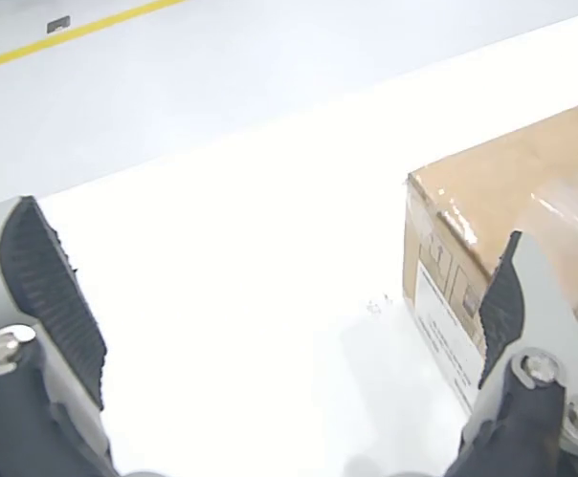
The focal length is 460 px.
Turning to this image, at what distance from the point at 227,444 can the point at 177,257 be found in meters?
0.20

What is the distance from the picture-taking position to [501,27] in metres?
1.58

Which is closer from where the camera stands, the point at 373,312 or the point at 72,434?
the point at 72,434

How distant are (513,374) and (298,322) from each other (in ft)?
1.12

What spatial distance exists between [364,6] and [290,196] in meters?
1.58

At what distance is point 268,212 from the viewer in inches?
19.63

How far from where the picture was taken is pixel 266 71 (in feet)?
5.35

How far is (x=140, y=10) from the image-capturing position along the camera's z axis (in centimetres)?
203.4

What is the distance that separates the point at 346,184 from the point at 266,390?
235 millimetres

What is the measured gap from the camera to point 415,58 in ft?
5.09

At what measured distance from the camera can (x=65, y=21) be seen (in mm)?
2088

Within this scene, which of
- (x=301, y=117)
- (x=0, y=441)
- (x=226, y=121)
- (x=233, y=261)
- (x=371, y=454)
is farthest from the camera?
(x=226, y=121)

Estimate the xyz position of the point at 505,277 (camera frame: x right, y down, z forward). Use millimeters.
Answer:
(52, 9, 112)

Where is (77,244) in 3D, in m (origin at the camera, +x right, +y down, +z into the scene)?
(-0.242, 0.007, 0.515)

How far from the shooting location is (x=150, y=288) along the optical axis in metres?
0.47

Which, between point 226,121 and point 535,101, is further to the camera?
point 226,121

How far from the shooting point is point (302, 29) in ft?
5.75

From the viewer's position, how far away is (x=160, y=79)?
1.70 m

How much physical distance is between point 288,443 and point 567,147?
0.953 ft

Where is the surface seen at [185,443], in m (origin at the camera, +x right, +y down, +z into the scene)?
(-0.085, 0.166, 0.376)

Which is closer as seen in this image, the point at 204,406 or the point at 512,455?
the point at 512,455

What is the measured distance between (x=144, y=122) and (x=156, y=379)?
1328mm

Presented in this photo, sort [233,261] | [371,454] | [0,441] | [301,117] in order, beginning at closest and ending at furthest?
[0,441] → [371,454] → [233,261] → [301,117]
